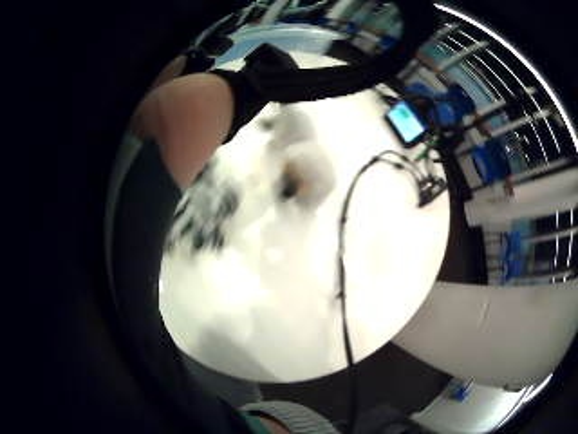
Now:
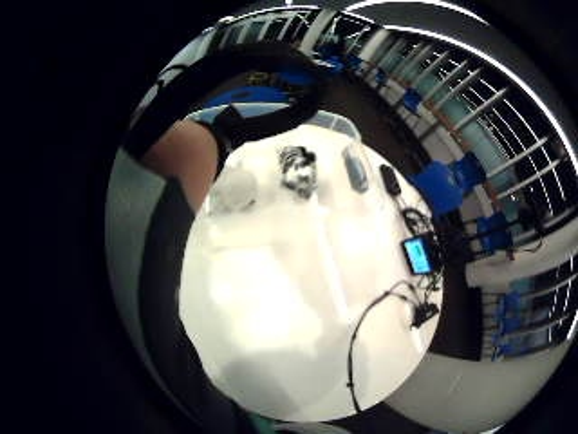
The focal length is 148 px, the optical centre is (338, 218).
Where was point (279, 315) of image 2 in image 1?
[243, 162]
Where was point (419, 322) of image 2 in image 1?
[430, 195]
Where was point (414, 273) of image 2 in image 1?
[406, 145]
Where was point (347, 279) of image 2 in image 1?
[327, 128]
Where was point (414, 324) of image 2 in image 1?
[424, 199]
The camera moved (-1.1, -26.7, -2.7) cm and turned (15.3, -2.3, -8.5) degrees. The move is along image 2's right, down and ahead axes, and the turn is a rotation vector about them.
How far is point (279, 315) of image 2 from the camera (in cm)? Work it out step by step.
Same point in image 1: (243, 162)
Lens distortion: too large to triangulate
Depth: about 25.7 cm
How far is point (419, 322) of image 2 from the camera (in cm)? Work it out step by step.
Same point in image 1: (430, 195)
Lens distortion: too large to triangulate
Depth: about 34.7 cm
